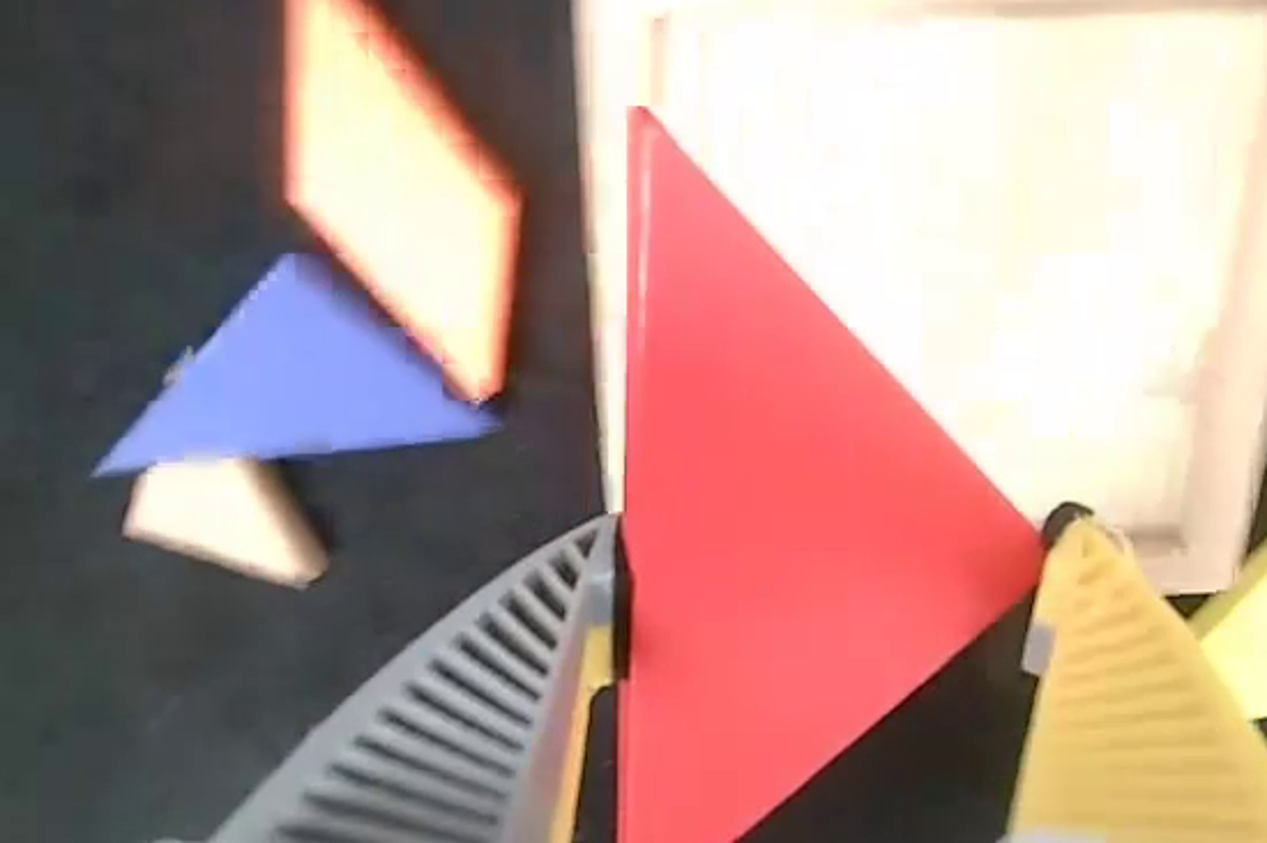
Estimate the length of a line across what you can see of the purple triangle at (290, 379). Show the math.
Actual size ≈ 3.5 cm
Endpoints: (278, 262), (298, 456)
Size in the image = √((298 − 278)² + (456 − 262)²) = 195 px
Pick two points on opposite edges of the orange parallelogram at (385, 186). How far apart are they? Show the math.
Actual size ≈ 3.3 cm
Endpoints: (320, 239), (465, 122)
Size in the image = √((465 − 320)² + (239 − 122)²) = 186 px
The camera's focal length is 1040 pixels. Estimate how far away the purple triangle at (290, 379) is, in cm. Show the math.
Depth = focal length × actual size / size in the image = 1040 × 3.5 / 195 = 18.7 cm
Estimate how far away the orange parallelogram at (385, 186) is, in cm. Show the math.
Depth = focal length × actual size / size in the image = 1040 × 3.3 / 186 = 18.5 cm
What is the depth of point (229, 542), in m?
0.199
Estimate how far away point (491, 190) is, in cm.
17.8
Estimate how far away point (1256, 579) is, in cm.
21.5
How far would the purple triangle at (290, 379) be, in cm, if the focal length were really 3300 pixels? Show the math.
Depth = focal length × actual size / size in the image = 3300 × 3.5 / 195 = 59.2 cm
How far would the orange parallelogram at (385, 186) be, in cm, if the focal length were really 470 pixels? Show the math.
Depth = focal length × actual size / size in the image = 470 × 3.3 / 186 = 8.3 cm
